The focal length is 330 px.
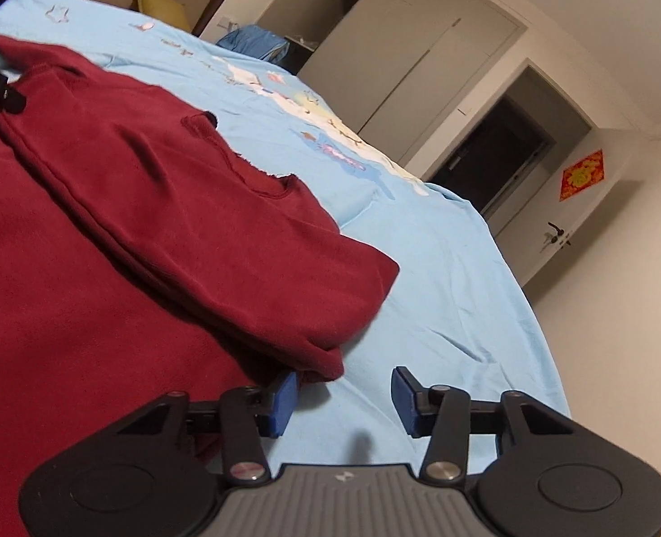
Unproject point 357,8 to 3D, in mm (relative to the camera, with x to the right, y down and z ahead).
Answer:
(207, -2425, 2394)

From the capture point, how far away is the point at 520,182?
11.504ft

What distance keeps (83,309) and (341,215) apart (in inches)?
12.52

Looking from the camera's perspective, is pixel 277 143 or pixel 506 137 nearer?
pixel 277 143

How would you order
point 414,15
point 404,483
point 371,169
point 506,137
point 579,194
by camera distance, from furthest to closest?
point 506,137 > point 414,15 > point 579,194 > point 371,169 > point 404,483

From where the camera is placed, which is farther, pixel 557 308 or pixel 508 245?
pixel 508 245

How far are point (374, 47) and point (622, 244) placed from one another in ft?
8.230

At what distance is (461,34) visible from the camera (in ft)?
7.290

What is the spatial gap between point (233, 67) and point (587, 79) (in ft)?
9.606

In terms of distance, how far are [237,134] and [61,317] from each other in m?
0.380

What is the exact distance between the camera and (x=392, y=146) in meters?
2.705

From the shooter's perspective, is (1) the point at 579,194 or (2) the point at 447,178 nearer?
(1) the point at 579,194

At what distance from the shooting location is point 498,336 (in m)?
0.389

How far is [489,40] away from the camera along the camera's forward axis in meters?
2.164

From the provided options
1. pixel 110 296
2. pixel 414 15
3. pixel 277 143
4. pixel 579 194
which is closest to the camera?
pixel 110 296

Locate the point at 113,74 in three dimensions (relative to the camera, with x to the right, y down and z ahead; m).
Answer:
(-0.245, -0.224, 0.268)

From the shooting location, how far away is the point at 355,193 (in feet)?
1.633

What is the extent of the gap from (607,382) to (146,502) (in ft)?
5.841

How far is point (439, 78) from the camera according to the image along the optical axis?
2407 millimetres

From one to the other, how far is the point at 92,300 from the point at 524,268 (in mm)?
2310

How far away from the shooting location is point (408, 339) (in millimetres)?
261

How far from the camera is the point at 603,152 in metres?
1.741

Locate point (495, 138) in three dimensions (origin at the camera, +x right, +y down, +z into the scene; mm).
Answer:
(2069, -1710, 3681)
